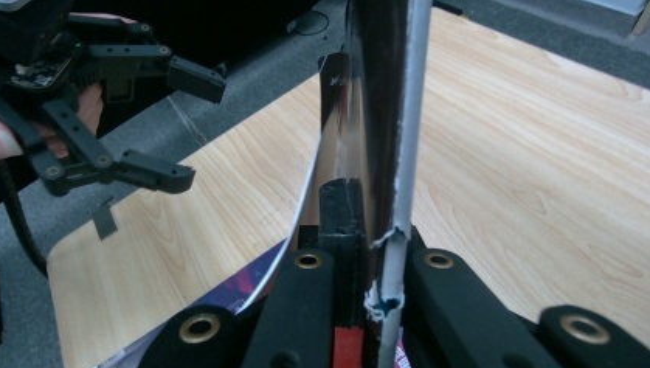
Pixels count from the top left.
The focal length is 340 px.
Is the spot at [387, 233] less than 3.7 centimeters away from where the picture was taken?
No.
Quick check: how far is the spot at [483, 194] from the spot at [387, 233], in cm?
Just about 28.2 centimeters.
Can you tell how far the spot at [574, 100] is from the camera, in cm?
34.9 centimeters from the camera.
